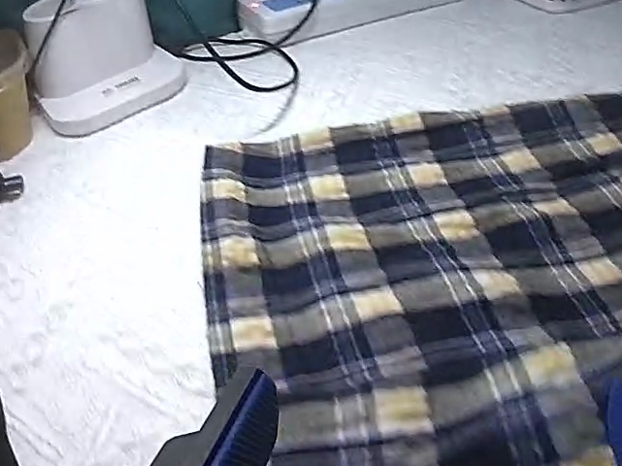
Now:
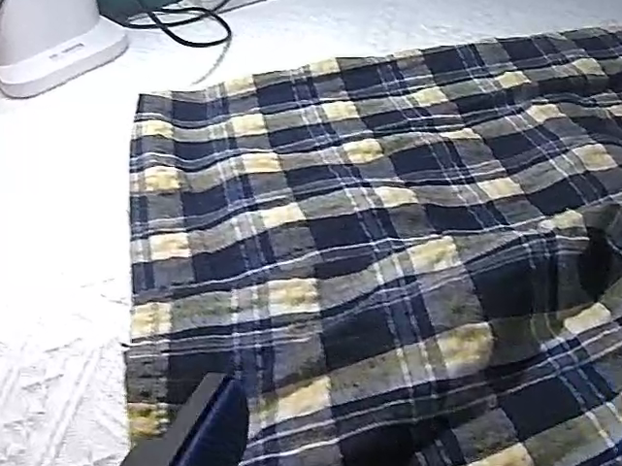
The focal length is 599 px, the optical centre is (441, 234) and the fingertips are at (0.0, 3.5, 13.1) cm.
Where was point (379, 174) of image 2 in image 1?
[476, 255]
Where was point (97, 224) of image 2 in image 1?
[167, 296]
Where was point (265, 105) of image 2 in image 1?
[344, 164]
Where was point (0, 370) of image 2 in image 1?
[69, 464]
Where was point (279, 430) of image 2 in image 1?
out of view
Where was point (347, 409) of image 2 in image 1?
out of view
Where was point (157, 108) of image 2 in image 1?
[227, 164]
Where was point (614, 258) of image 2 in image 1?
out of view
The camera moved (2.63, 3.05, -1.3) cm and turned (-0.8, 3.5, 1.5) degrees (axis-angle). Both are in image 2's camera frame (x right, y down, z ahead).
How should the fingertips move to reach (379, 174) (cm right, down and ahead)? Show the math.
Same point in image 1: (476, 255)
Lens distortion: small
Without the rotation = (476, 255) rotated by (0.8, -3.5, -1.5) degrees = (440, 246)
Parallax in y = 246 - 174 = 72 px
Pixels from centre = 246 - 234 = 12 px
Depth = (focal length · move down - pixels from centre · move ahead) / parallax = (599 · 3.05 - 12 · (-1.3)) / 72 = (1826.95 - (-15.6)) / 72 = 1842.55 / 72 = 25.6 cm
Right of the camera = (x - centre x) · depth / focal length = (379 - 441) · 25.6 / 599 = -2.6 cm
Down from the camera = (y - centre y) · depth / focal length = (174 - 234) · 25.6 / 599 = -2.6 cm
From the fingertips = (right, down, depth) - fingertips = (-2.6, -2.6, 25.6) - (0.0, 3.5, 13.1) = (-2.6, -6.1, 12.5) cm
Between the fingers? no
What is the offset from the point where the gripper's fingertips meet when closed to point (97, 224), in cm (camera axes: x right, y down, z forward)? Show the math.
Same point in image 1: (167, 296)
Lens distortion: too large to triangulate
Depth by eye ≈ 22.7 cm
Right of the camera ≈ -14.8 cm
Down from the camera ≈ -0.4 cm
From the fingertips = (right, down, depth) - fingertips = (-14.8, -0.4, 22.7) - (0.0, 3.5, 13.1) = (-14.8, -3.9, 9.6) cm
Between the fingers? no
